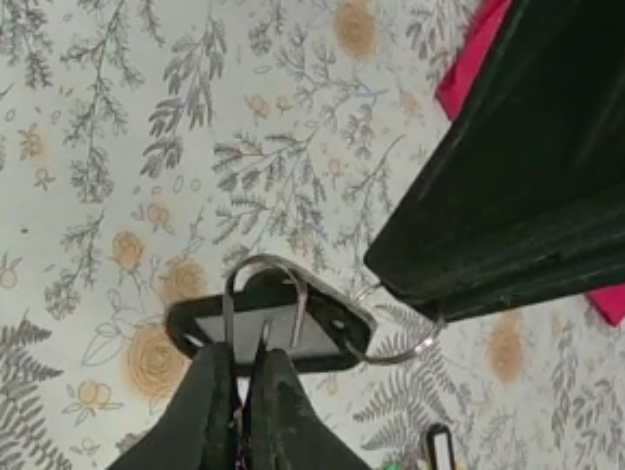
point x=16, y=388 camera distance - 36.8 cm
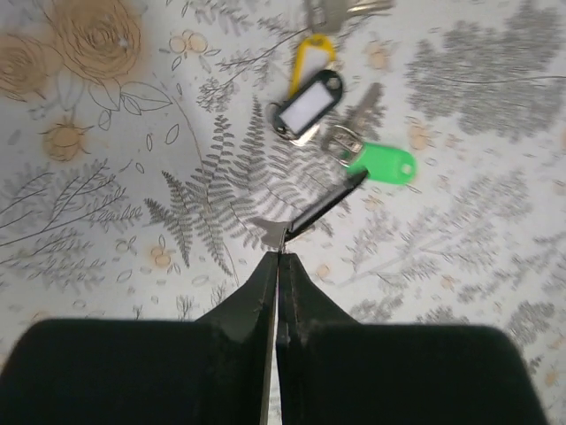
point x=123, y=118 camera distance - 18.1 cm
